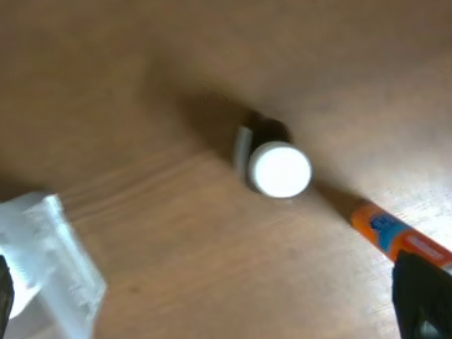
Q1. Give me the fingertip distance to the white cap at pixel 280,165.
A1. 5.7 inches

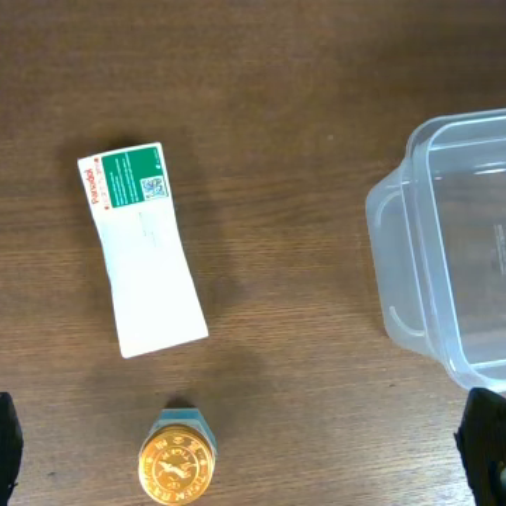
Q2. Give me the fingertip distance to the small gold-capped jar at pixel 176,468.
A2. 6.3 inches

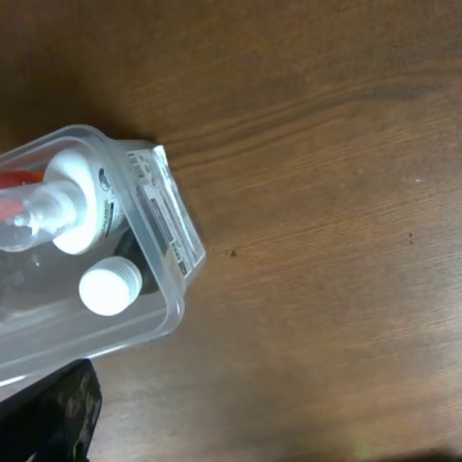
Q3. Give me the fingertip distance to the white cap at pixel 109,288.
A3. 6.6 inches

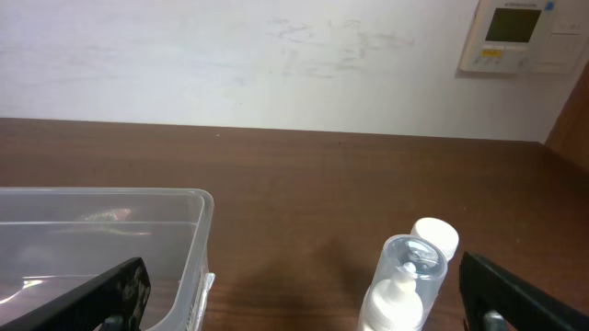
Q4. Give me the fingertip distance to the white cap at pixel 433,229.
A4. 5.9 inches

